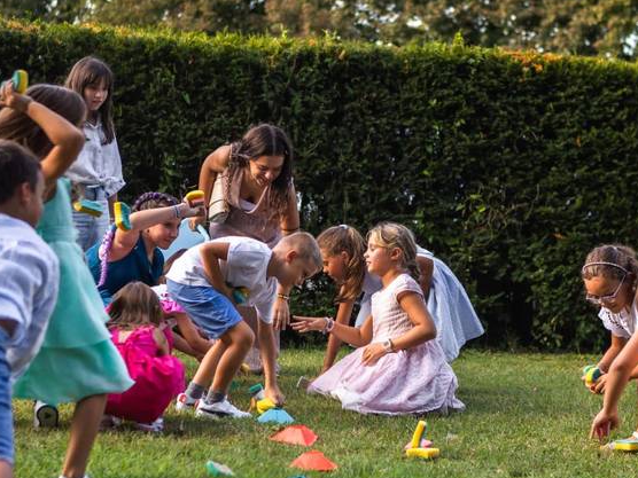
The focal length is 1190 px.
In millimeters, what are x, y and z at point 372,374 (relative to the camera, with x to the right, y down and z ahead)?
(342, 869, 7627)

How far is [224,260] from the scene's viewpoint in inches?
282

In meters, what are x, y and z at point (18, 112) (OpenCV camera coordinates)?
(-1.13, -0.48, 4.56)

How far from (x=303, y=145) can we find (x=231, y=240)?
160 inches

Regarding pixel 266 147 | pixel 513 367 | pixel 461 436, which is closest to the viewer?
pixel 461 436

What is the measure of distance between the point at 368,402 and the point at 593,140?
17.7 ft

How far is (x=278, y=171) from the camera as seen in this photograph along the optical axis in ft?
25.8

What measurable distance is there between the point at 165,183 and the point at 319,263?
148 inches

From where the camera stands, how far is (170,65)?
1071cm

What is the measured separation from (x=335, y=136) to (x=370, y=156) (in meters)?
0.39

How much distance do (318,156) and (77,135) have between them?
6.88 m

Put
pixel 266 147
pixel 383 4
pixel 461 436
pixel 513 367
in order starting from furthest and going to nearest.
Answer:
pixel 383 4
pixel 513 367
pixel 266 147
pixel 461 436

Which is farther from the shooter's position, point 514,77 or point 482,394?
point 514,77

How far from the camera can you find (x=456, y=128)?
1140cm

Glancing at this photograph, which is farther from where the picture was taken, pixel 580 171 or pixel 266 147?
pixel 580 171

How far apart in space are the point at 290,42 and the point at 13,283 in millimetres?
7805

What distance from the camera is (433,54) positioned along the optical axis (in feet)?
37.4

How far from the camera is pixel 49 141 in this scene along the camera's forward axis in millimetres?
4630

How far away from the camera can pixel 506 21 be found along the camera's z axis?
75.2 feet

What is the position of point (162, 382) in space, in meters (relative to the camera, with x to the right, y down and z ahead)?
(-0.78, 0.72, 5.99)

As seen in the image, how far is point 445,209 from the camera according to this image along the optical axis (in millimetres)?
11490

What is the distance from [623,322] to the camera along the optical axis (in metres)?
6.81

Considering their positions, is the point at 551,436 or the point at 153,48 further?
the point at 153,48
